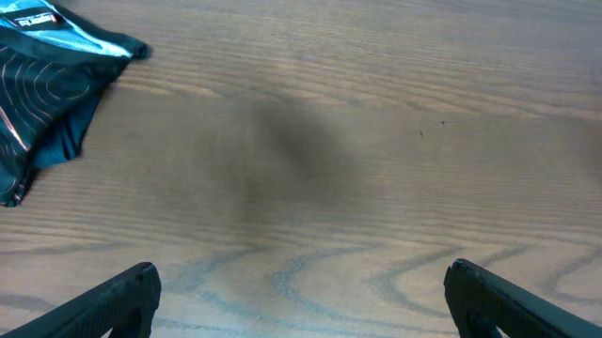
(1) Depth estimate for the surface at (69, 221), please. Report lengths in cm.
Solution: I'd estimate 30.9 cm.
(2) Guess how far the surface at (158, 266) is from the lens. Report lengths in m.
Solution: About 0.304 m from the camera.
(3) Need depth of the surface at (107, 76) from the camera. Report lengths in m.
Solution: 0.353 m or so.
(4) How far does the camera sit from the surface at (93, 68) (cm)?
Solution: Estimated at 32.9 cm.
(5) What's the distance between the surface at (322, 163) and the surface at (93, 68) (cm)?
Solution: ~27.3 cm
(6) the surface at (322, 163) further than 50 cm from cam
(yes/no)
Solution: no
